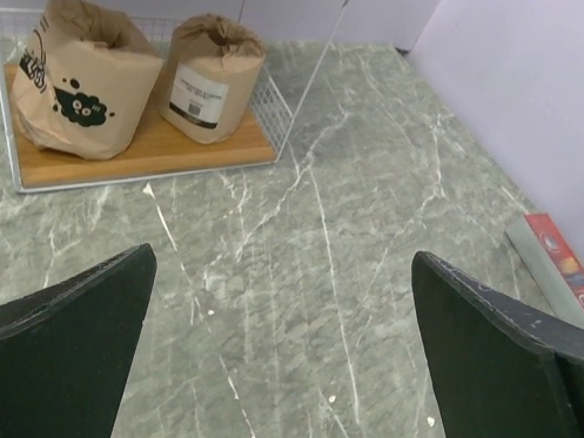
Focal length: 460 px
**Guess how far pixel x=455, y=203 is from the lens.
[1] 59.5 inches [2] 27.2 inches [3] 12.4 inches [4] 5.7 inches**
2

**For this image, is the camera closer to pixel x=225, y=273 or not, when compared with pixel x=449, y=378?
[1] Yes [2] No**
2

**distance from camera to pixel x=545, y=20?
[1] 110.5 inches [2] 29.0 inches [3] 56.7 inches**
2

